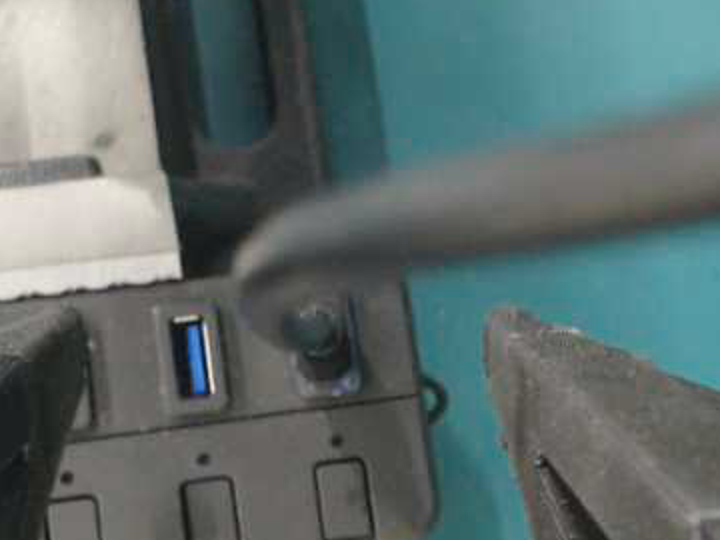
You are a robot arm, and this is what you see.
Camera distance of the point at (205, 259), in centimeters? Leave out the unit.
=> 24.6
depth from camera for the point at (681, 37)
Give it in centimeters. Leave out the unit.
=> 28.1
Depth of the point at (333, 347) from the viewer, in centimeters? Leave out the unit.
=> 19.6
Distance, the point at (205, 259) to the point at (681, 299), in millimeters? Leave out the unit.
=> 99
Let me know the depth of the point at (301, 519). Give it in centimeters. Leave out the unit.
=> 19.7
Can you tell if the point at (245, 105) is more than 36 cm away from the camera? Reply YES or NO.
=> NO
